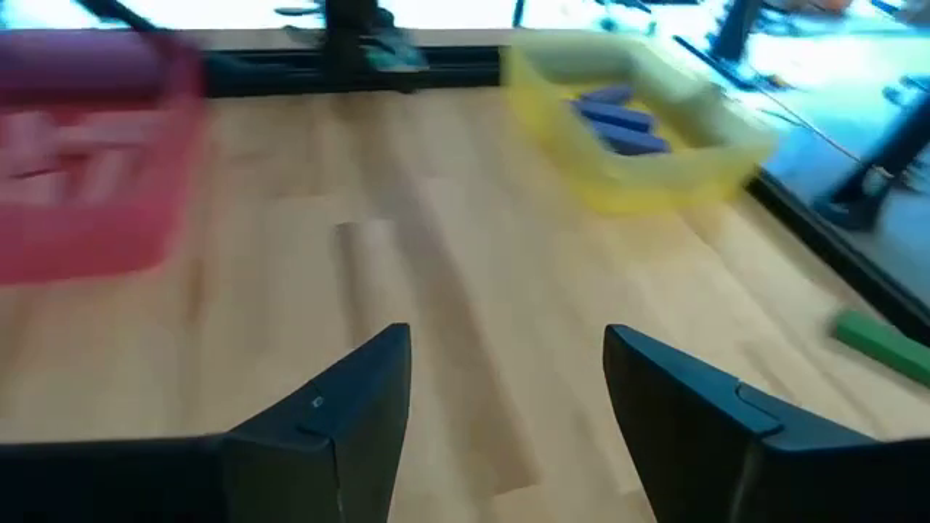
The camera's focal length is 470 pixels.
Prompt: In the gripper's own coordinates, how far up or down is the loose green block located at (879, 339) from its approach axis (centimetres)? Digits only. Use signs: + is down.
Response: +11.6

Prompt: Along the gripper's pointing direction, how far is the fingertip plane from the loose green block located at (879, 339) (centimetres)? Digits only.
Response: 20.4

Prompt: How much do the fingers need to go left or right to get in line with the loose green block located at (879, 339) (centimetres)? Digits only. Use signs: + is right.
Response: +28.4

